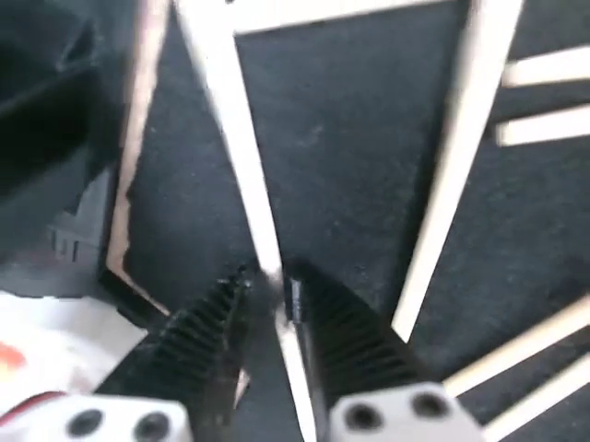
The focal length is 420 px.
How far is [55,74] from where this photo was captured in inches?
3.09

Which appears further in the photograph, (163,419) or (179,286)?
(179,286)

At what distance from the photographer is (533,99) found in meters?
0.081

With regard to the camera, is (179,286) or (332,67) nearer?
(332,67)

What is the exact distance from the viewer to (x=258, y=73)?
0.282 ft

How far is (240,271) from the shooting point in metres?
0.116

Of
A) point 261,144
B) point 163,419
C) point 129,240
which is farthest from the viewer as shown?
point 129,240

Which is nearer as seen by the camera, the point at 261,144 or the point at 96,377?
the point at 261,144

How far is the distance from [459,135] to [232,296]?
0.067 metres

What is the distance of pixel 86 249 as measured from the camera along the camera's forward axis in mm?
118

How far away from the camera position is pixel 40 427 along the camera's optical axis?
72 millimetres

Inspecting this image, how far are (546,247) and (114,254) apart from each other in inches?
4.52

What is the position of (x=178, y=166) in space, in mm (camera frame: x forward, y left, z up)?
(102, 27, 12)

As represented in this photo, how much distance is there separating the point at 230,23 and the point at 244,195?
0.129 ft

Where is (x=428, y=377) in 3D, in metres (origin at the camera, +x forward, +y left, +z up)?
(0.085, -0.028, -0.033)

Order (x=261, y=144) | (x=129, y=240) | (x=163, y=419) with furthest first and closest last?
(x=129, y=240) > (x=261, y=144) > (x=163, y=419)

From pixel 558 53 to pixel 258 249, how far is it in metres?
0.078

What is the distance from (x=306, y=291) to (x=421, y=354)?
0.045m

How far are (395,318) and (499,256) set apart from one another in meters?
0.033

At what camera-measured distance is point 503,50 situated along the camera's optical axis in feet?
0.252

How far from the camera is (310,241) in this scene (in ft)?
0.356

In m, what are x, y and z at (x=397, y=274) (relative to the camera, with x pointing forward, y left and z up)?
(0.111, -0.028, -0.016)

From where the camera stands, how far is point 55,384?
0.132 m
